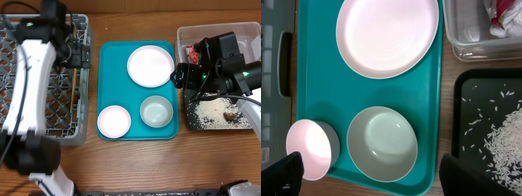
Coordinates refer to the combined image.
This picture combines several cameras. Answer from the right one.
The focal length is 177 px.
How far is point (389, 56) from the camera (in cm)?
31.3
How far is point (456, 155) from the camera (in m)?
0.272
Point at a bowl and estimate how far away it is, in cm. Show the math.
Position in the image: (383, 142)
Edges: (347, 144), (417, 144)
Size in pixels = 417 - 347 = 70 px
Actual size: about 11.9 cm
Distance from the camera = focal length * actual size / size in pixels = 177 * 11.9 / 70 = 30.1 cm
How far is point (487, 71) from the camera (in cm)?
25.2
